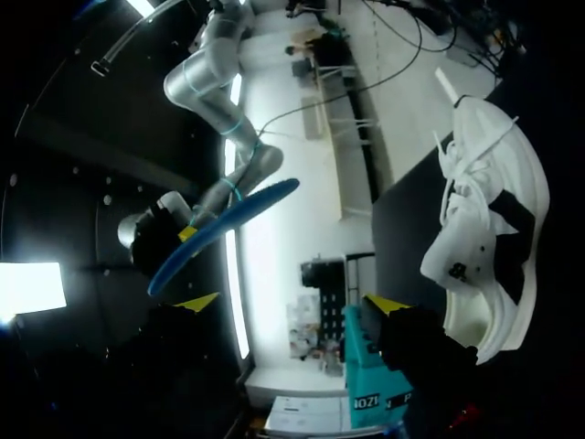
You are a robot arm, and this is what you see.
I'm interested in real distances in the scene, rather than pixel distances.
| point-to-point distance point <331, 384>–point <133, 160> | 4.49 m |
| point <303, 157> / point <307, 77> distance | 2.04 m |
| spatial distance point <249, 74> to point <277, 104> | 1.47 m |
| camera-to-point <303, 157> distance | 3.24 m |
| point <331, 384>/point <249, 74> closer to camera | point <331, 384> |
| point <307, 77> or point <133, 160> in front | point <133, 160> |
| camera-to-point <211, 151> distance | 3.21 m |
